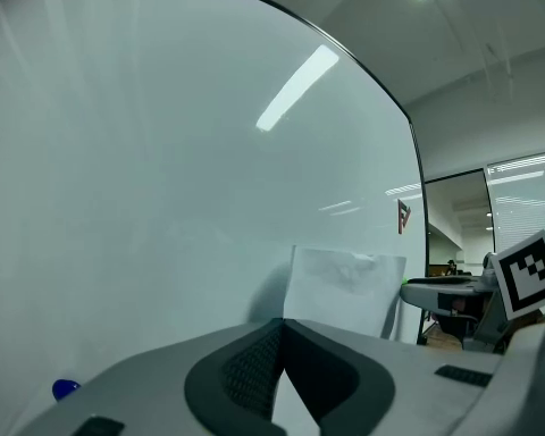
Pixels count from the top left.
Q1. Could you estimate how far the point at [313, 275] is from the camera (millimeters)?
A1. 136 mm.

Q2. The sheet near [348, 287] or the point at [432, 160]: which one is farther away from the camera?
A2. The point at [432, 160].

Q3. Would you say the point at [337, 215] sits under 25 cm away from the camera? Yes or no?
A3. Yes.

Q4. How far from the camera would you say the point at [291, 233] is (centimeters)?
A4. 12.9 cm.

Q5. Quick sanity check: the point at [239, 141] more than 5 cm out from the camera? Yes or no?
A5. Yes.

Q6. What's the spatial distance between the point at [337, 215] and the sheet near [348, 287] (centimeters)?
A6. 7.2 cm.

